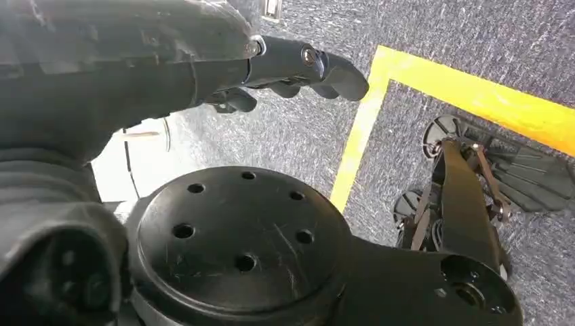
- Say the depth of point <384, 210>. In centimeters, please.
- 76.7 cm.
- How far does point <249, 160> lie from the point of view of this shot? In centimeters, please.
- 138.9 cm.
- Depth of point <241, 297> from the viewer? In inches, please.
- 4.5 in.
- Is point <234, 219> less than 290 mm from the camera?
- Yep.
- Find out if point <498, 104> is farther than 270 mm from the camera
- Yep.
